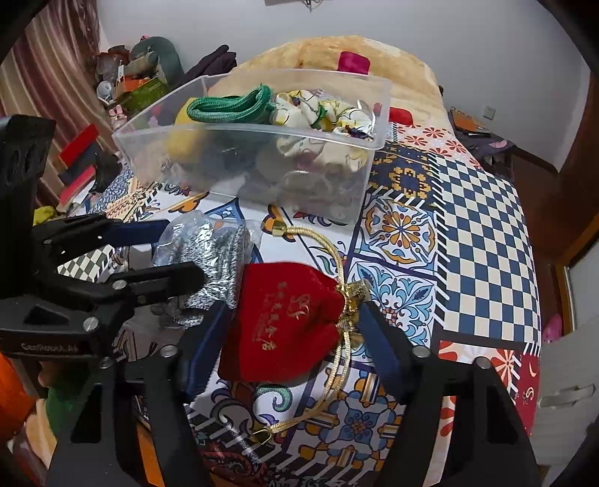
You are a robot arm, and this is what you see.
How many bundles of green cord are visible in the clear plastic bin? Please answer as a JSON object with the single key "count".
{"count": 1}
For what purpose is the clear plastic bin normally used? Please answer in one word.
Storage
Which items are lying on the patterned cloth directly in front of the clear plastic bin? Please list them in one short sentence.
There are a red drawstring pouch, a gold-coloured cord and a shiny silver bundle in clear plastic.
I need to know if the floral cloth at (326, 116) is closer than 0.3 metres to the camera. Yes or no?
yes
